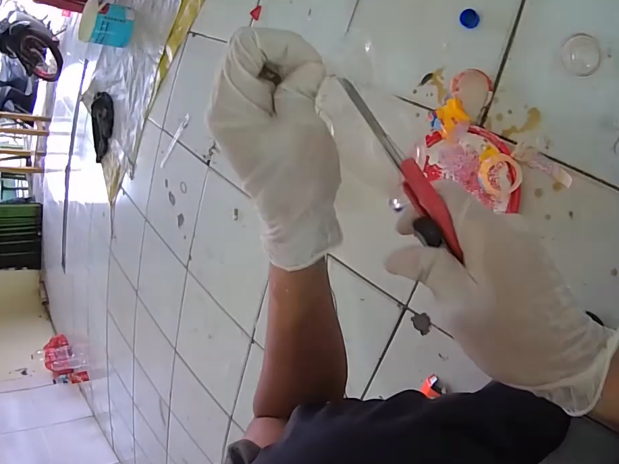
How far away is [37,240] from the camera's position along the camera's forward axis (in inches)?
116.20

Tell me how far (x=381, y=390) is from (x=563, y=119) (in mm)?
546

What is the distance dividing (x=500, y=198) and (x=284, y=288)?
364 millimetres

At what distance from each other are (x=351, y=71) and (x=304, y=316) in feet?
1.771

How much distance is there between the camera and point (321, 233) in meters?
0.252

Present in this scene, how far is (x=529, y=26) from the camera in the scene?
46.8 cm

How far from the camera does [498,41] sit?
0.503 metres

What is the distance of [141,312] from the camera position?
1421 mm

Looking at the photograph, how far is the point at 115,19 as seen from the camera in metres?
1.324

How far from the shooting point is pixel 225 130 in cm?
21.7

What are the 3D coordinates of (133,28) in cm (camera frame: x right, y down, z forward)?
(-71.3, -76.5, 137.9)

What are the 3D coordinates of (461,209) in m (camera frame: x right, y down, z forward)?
(0.082, -0.011, 0.213)

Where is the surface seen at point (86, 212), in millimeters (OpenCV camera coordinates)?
(-1124, -65, 1872)

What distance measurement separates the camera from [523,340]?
0.178 metres

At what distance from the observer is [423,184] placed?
0.744 feet
